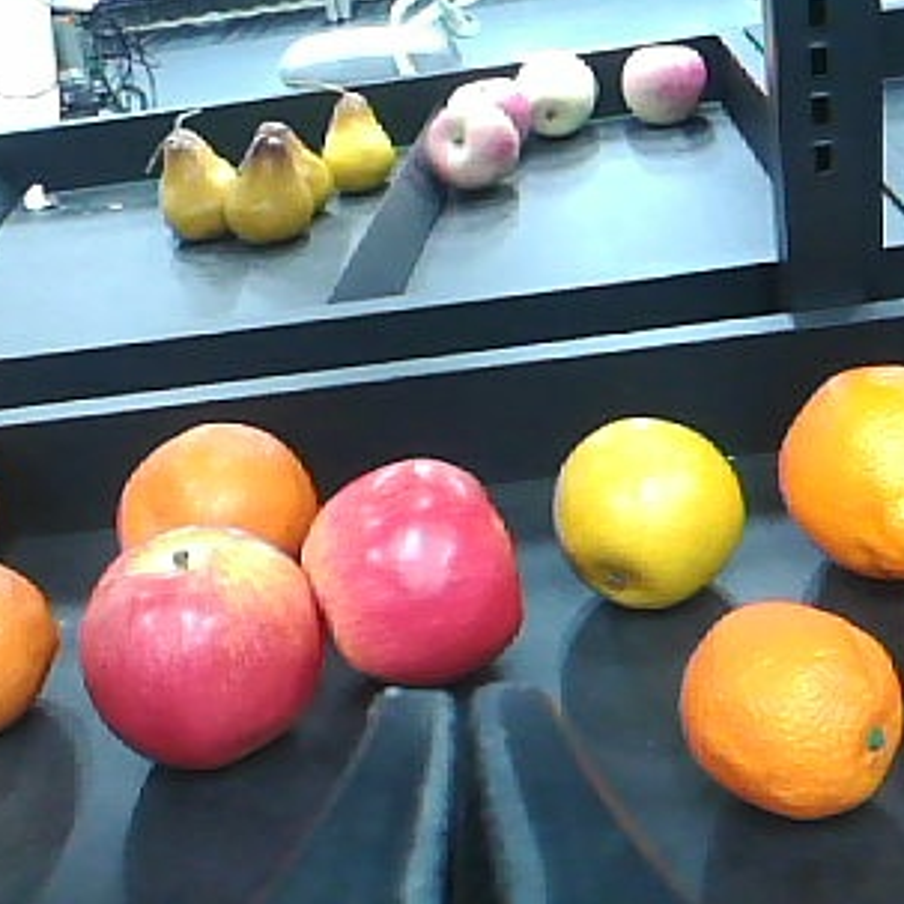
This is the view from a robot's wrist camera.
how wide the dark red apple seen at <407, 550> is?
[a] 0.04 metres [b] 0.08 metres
[b]
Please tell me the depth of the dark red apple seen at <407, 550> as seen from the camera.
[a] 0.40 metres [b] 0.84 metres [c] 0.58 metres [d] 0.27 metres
[c]
